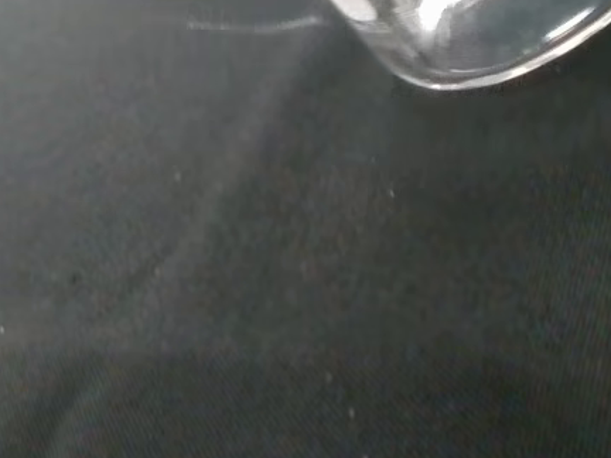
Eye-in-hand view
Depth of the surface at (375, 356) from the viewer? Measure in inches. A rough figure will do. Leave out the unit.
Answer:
5
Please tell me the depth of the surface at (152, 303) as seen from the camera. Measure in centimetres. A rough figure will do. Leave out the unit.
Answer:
17
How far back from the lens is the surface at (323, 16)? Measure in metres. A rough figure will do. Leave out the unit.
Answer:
0.21
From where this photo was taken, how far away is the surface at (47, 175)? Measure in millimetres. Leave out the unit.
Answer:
233
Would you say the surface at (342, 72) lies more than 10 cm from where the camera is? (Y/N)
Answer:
Y
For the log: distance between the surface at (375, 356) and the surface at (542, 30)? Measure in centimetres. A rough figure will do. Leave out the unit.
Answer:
6
